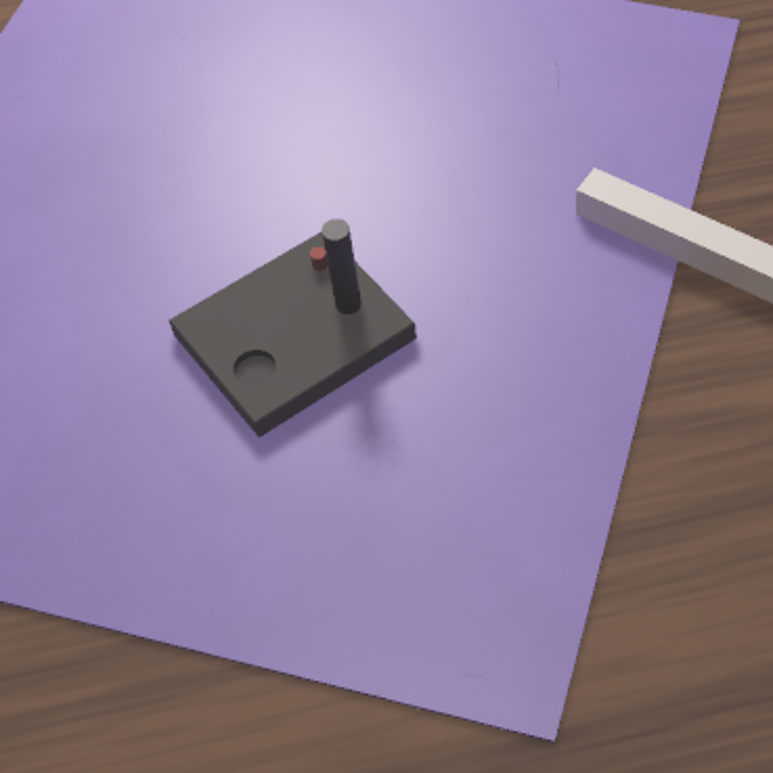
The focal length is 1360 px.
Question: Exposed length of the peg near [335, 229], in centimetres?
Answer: 4.2

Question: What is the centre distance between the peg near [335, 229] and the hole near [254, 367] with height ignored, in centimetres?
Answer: 4.2

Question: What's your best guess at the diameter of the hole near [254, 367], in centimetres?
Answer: 1.5

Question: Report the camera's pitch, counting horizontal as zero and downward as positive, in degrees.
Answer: 55

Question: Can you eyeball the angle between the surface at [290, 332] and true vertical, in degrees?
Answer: 90

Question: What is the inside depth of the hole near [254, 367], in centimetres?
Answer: 0.4

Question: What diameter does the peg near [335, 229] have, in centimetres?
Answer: 1.0

